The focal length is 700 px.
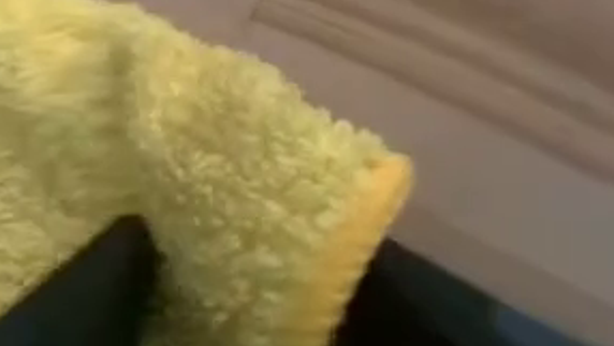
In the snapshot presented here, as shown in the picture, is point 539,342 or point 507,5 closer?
point 539,342

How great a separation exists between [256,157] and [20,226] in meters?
0.045

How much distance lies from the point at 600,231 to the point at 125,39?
71 millimetres

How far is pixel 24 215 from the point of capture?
108 millimetres

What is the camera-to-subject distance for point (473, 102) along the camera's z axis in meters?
0.103

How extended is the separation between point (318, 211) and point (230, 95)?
0.020m

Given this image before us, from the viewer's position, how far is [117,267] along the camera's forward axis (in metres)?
0.082

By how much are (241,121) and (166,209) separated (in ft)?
0.052

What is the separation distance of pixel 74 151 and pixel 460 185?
0.057 m

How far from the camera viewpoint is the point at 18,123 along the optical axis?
10.6 cm

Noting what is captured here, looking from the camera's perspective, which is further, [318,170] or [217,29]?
[217,29]

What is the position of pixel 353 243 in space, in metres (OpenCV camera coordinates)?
(0.005, 0.009, 0.088)

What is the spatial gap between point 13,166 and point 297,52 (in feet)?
0.161

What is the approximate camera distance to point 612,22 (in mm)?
101

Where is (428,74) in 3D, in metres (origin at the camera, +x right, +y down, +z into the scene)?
(0.017, -0.014, 0.105)

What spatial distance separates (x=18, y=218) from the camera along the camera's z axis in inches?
4.26

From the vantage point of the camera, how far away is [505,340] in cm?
7.2

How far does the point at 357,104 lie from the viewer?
10.6 centimetres

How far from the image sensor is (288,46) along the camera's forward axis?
10.8 cm

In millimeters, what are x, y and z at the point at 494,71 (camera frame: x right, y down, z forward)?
(26, -14, 103)
